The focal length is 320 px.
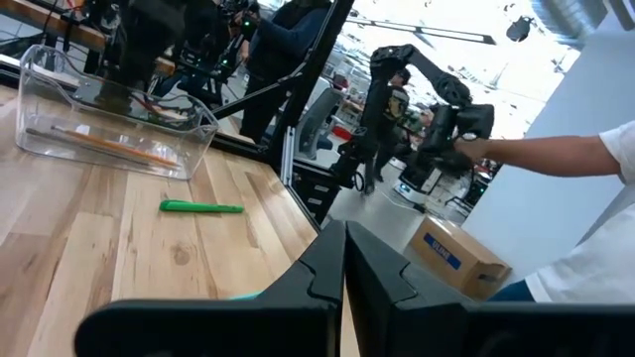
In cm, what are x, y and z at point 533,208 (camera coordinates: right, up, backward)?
(198.6, -25.9, -296.1)

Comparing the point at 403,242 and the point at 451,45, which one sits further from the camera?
the point at 451,45

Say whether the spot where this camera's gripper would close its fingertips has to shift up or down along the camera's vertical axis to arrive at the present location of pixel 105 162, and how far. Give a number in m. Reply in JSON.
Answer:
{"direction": "up", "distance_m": 0.047}

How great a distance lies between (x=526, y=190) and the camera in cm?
304.2

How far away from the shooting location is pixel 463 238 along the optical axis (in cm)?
314.1

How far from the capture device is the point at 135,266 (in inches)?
12.92

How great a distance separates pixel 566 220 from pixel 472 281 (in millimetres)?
942

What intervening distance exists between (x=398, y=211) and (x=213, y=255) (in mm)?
3938

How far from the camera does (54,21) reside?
4.386 feet

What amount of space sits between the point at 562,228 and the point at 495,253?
1.982 feet

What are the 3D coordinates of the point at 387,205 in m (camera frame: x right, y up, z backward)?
(0.879, -0.323, -4.176)

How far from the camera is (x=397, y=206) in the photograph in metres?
4.272

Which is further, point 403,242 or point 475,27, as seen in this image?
point 475,27

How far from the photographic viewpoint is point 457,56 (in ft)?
13.447

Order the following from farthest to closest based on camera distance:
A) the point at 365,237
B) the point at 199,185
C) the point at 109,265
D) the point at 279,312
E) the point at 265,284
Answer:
the point at 199,185, the point at 265,284, the point at 109,265, the point at 365,237, the point at 279,312

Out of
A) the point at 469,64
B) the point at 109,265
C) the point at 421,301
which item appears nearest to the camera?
the point at 421,301

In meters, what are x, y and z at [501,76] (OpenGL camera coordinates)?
(2.205, 1.262, -3.864)

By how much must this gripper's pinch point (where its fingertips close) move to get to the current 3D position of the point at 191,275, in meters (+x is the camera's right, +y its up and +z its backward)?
(-0.151, -0.085, -0.245)

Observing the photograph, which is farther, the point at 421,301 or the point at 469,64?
the point at 469,64

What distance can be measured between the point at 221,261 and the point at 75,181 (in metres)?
0.213

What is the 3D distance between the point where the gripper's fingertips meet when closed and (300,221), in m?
0.508

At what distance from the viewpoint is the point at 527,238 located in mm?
2940

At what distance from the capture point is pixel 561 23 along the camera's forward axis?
10.349 ft

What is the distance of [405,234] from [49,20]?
10.856 feet

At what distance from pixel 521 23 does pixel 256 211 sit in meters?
4.359

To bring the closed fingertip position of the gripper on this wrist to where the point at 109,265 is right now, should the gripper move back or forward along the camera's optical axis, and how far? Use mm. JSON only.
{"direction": "forward", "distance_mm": 205}

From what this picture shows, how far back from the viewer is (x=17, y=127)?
41.7 centimetres
